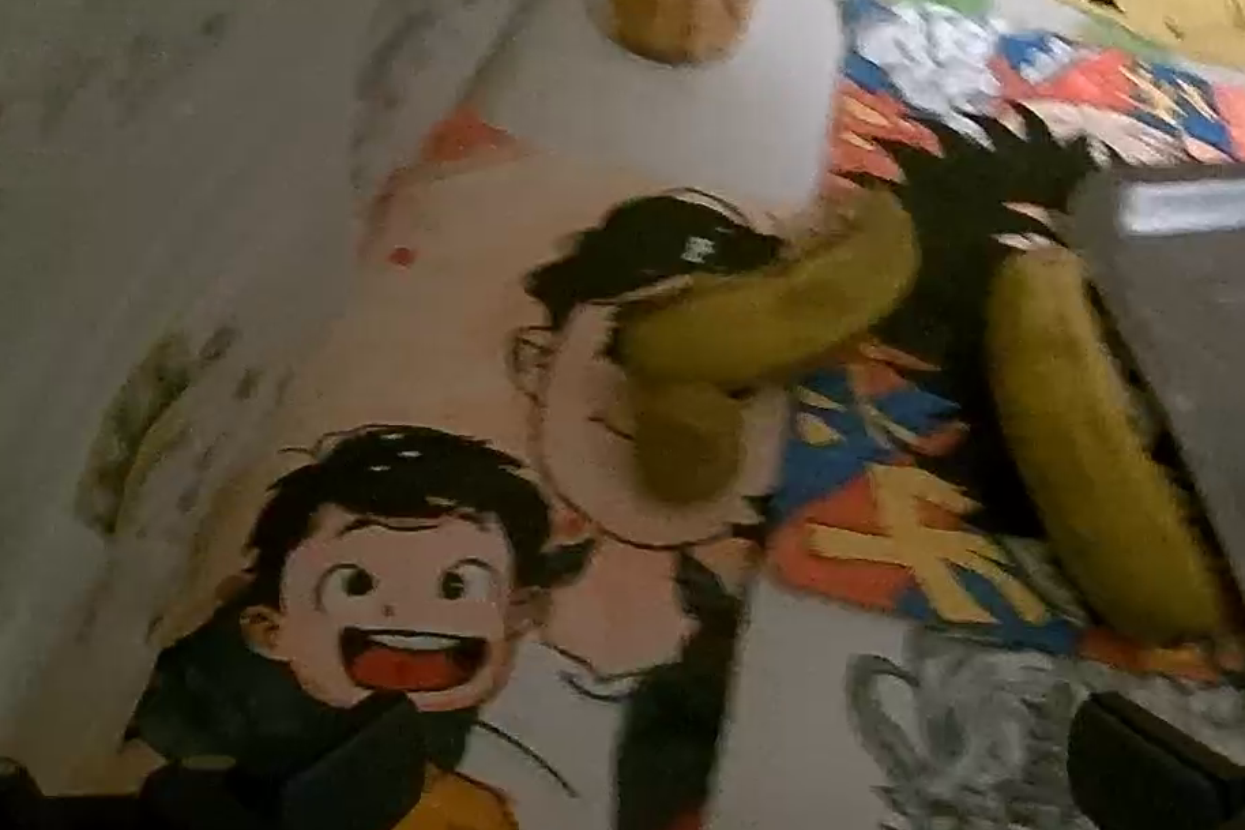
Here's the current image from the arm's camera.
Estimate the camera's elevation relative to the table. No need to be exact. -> 9 inches
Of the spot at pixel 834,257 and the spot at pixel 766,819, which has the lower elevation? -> the spot at pixel 766,819
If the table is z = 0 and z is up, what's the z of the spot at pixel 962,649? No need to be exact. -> 0 inches
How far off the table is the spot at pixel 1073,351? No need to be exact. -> 1 inch
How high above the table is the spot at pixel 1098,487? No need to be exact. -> 1 inch
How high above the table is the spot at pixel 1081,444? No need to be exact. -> 1 inch
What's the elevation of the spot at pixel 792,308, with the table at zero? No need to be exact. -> 1 inch
